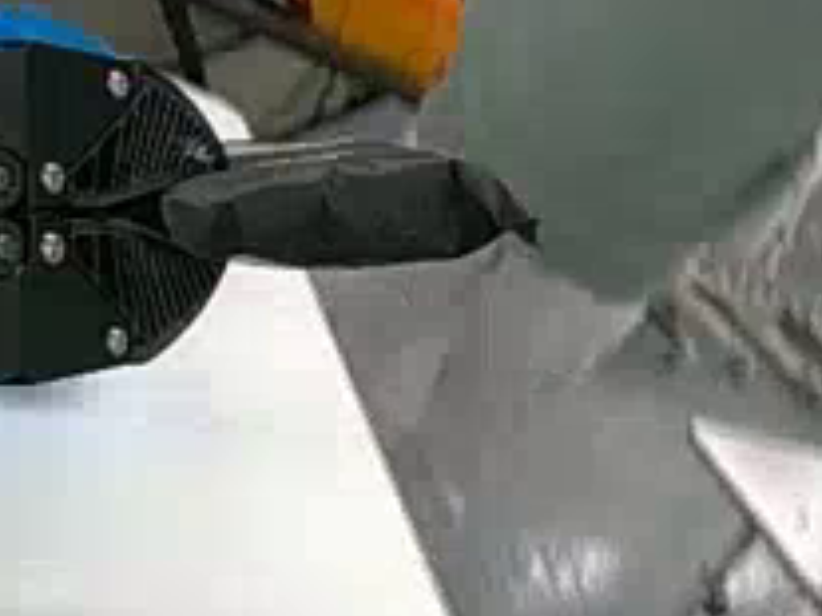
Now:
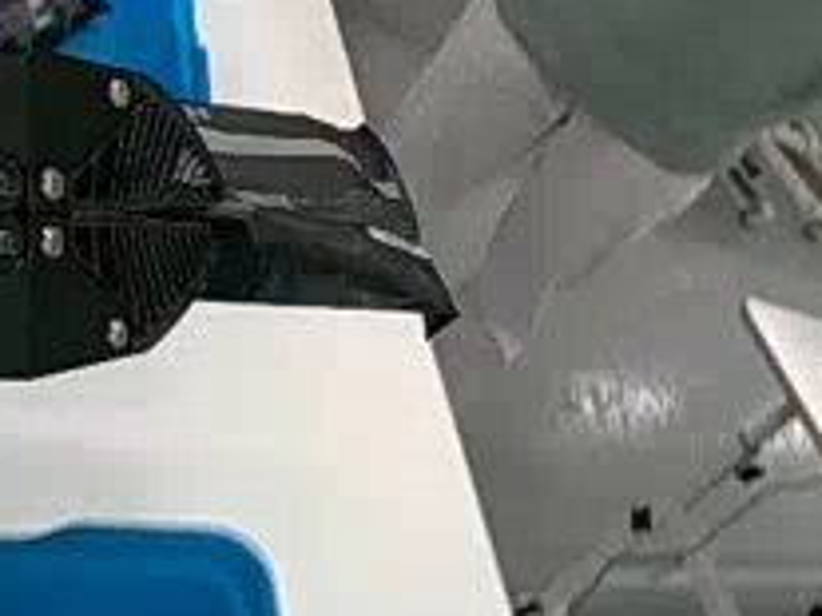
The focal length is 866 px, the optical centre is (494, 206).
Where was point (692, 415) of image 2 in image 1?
[644, 565]
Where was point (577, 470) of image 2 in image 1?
out of view
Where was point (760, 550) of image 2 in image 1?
out of view
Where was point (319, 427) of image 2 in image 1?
[286, 572]
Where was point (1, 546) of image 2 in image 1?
out of view
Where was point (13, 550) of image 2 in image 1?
out of view
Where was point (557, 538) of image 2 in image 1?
out of view
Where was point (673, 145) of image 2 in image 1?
[605, 269]
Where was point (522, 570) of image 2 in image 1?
out of view
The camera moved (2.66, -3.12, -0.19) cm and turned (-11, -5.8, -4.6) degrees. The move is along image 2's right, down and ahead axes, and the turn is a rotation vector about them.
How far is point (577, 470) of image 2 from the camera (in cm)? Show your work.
Same point in image 1: out of view, so can't triangulate
Depth by eye: about 186.3 cm
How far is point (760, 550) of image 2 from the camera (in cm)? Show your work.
Same point in image 1: out of view, so can't triangulate
Depth by eye: about 205.2 cm
